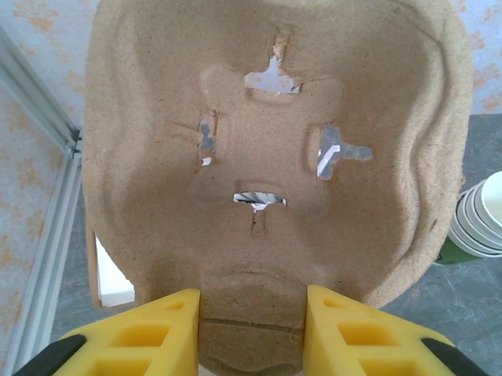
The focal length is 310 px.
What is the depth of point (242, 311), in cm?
8.5
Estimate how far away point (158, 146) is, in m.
0.097
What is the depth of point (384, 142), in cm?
9.4
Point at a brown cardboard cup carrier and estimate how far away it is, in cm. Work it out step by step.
Position in the image: (380, 68)
Edges: (84, 187), (459, 187)
Size in pixels = 459 − 84 = 375 px
Physical size ≈ 10.4 cm
Distance from the camera = focal length × physical size ÷ size in pixels = 310 × 10.4 ÷ 375 = 8.6 cm
